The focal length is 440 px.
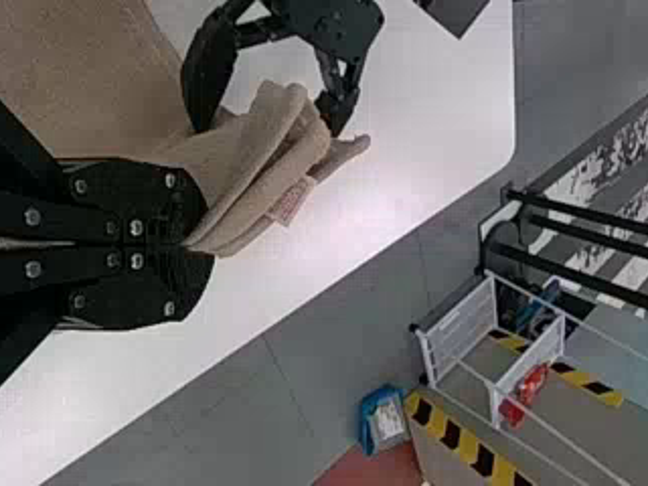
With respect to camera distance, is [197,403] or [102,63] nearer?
[102,63]

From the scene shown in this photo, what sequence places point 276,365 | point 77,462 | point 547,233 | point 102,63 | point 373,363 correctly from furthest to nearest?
point 547,233 > point 373,363 > point 276,365 > point 77,462 > point 102,63

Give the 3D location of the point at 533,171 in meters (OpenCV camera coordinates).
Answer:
(1.133, -0.389, 2.282)

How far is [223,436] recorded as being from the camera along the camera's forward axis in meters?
1.627

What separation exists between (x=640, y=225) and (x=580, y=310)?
874 millimetres

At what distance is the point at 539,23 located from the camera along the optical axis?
191.5 centimetres

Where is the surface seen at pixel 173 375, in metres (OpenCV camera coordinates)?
(-0.167, 0.148, 0.504)

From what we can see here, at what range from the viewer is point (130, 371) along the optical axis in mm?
473

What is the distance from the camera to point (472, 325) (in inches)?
89.41

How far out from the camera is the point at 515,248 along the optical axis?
2.212 meters

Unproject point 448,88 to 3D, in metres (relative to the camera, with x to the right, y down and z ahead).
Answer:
(0.174, -0.216, 0.597)

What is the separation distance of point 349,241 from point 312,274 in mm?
67

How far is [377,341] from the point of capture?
6.480 ft

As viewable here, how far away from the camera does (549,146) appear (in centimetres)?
230.8

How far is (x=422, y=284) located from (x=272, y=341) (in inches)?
31.05

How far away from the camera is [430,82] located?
57.6 cm

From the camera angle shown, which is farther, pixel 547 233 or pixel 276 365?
pixel 547 233

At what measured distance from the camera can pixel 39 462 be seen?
0.449m

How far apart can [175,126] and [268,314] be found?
25.0 centimetres

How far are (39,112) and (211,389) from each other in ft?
4.361

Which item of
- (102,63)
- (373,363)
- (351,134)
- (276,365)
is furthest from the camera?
(373,363)

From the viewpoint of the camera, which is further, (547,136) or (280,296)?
(547,136)

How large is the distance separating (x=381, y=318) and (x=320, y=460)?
0.719 metres
